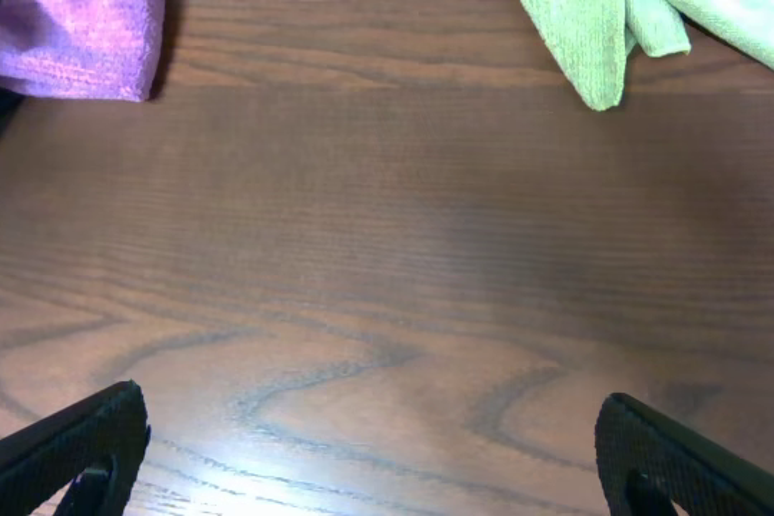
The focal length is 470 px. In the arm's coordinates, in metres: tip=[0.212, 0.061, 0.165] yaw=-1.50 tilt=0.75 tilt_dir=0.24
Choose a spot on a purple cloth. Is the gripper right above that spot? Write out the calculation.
Purple cloth: at (68, 49)
Where the gripper would land: (418, 414)
Error right in the image ≈ -0.242 m
Error up in the image ≈ 0.248 m
Image right, in the arm's axes = (cos(yaw), sin(yaw)) = (cos(-1.50), sin(-1.50)) = (0.071, -0.997)
Image up, in the arm's axes = (-sin(yaw), cos(yaw)) = (0.997, 0.071)
Move = error right · image right + error up · image up = -0.242 · (0.071, -0.997) + 0.248 · (0.997, 0.071) = (0.230, 0.259) m
New position = tip + move = (0.212, 0.061) + (0.230, 0.259) = (0.442, 0.320) m
Distance to move = √(0.230² + 0.259²) = 0.346 m
Lined up (within 0.02 m)? 0.346 ≥ 0.02, so no
